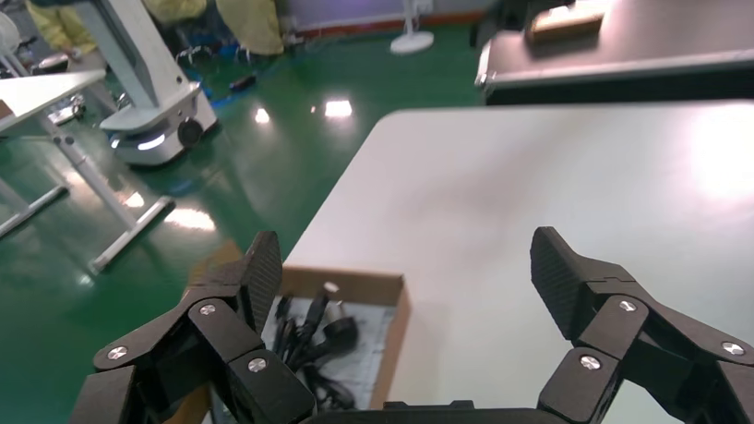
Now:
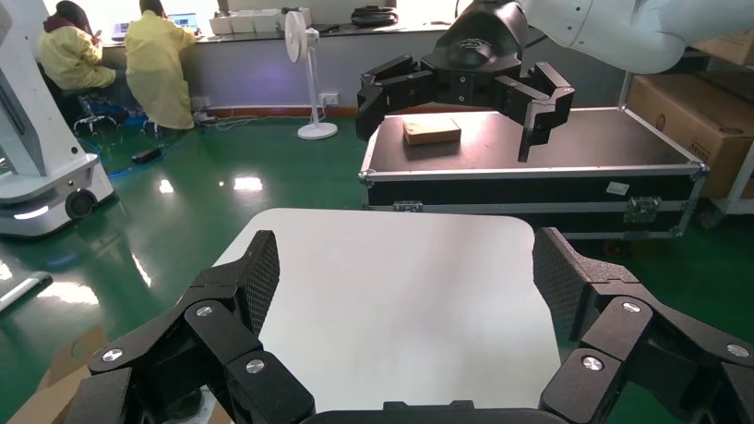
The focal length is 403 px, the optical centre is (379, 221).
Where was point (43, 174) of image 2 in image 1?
[156, 105]
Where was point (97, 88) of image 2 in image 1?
[191, 18]
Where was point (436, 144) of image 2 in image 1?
[570, 38]
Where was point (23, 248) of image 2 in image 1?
[149, 176]
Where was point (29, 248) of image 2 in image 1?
[153, 176]
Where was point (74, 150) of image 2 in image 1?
[179, 79]
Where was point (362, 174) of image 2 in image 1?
[480, 78]
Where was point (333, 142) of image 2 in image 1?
[429, 55]
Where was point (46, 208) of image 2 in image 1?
[162, 138]
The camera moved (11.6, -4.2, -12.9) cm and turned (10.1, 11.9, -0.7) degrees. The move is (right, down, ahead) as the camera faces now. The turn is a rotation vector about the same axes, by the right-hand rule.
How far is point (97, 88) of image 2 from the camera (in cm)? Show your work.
Match in image 1: (191, 18)
Lens distortion: small
With the camera's turn undone = (191, 18) rotated by (-10.1, -11.9, 0.7) degrees = (98, 79)
Shift in y = 79 - 88 = -9 px, too small to triangulate
Depth ~ 370.5 cm
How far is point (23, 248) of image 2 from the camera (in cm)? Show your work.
Match in image 1: (149, 176)
Lens distortion: small
With the camera's turn undone = (149, 176) rotated by (-10.1, -11.9, 0.7) degrees = (23, 242)
Shift in y = 242 - 248 = -6 px, too small to triangulate
Depth ~ 221.0 cm
